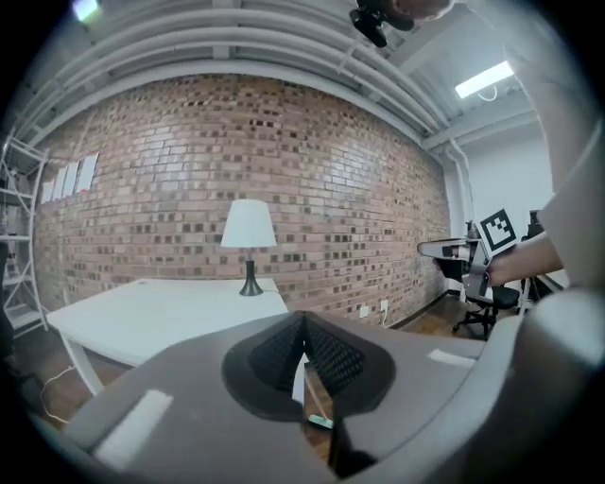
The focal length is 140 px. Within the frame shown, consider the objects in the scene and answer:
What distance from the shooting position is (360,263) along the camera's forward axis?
42.02 inches

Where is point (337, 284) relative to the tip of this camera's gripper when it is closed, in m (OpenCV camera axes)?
(0.251, 0.257, 0.886)

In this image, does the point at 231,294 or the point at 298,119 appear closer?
the point at 231,294

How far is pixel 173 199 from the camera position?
64.0cm

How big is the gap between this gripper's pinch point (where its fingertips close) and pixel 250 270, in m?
0.501

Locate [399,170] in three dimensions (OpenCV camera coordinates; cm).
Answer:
(105.5, -77.4, 128.1)

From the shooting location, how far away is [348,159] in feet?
3.403

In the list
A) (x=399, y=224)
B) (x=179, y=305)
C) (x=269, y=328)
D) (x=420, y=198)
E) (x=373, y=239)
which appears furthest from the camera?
(x=420, y=198)

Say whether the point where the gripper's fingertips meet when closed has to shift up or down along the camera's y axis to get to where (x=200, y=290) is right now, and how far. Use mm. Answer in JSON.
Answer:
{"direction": "down", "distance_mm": 169}

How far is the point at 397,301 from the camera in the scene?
1250 mm

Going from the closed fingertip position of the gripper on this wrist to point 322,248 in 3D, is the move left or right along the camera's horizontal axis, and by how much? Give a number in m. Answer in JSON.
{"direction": "right", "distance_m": 0.131}

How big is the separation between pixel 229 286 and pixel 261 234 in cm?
33.9

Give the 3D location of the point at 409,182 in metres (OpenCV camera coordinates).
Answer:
(1.240, -0.679, 1.348)

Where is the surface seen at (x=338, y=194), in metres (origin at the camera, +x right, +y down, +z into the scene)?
(0.269, -0.349, 1.001)

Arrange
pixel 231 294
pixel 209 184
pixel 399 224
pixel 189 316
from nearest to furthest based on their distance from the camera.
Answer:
pixel 189 316
pixel 231 294
pixel 209 184
pixel 399 224

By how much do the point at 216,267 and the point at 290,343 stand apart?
0.809 m

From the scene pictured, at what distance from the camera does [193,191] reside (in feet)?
2.233

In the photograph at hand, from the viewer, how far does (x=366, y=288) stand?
1.092 metres

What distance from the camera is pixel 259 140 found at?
0.803 meters

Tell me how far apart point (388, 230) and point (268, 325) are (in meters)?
1.375

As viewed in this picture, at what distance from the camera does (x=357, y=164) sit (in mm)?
1071

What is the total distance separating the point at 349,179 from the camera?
103.6cm

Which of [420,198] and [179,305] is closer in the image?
[179,305]

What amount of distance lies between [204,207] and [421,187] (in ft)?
7.402

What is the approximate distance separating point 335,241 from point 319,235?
4.93 inches

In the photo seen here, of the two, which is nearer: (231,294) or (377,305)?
(231,294)

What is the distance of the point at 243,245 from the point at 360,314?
1.102m
